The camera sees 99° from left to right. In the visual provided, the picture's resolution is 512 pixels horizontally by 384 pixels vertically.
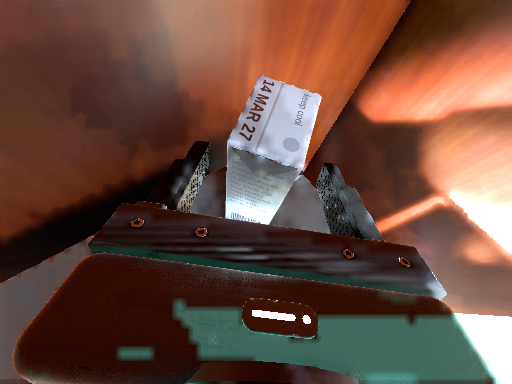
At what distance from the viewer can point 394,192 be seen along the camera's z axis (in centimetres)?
46.3

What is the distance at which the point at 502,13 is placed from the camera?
24.1 cm

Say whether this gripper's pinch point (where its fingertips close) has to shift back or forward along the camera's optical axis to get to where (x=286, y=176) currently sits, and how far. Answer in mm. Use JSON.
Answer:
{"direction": "back", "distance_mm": 50}

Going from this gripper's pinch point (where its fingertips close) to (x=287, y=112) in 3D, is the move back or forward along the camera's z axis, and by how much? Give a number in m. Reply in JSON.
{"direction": "back", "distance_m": 0.047}

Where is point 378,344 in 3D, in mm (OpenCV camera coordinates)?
(30, 37, 53)

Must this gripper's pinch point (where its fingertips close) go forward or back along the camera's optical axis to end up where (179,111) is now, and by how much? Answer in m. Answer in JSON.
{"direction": "forward", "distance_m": 0.041}

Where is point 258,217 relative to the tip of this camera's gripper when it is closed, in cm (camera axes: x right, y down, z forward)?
(-0.5, 4.1, 1.1)

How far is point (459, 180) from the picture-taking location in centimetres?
35.4

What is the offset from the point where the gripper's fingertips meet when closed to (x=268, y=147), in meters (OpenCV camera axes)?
(-0.001, 0.000, -0.059)

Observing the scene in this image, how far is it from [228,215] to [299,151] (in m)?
0.106

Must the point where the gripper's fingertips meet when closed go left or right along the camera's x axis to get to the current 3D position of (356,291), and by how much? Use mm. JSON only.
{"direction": "right", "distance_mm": 22}

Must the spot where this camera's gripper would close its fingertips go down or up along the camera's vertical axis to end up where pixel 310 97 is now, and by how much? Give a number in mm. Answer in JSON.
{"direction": "up", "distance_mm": 33}

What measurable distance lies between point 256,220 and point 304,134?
0.091m

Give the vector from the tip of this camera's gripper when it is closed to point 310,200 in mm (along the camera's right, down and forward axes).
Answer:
(52, 30, 74)

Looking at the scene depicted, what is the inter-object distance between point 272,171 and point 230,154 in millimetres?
23

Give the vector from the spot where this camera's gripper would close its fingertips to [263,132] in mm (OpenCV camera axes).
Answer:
(-3, -9, -55)

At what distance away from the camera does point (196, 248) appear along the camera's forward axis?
0.220 feet

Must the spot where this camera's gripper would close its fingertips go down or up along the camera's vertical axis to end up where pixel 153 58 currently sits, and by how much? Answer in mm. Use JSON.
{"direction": "up", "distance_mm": 73}

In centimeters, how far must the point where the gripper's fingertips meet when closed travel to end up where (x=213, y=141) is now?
13.3

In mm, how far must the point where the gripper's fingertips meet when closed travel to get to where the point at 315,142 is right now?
403
